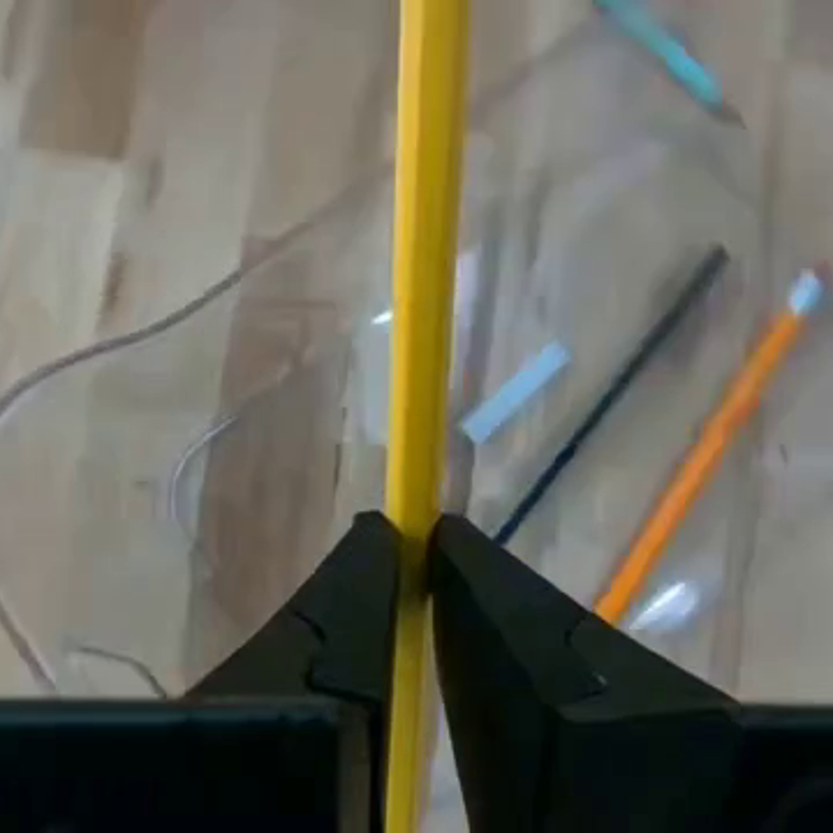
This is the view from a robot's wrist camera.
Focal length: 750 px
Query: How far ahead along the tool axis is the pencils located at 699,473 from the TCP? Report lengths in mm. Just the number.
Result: 138
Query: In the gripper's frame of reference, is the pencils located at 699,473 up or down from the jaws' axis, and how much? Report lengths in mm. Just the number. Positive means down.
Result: 48
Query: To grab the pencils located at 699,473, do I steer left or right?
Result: right
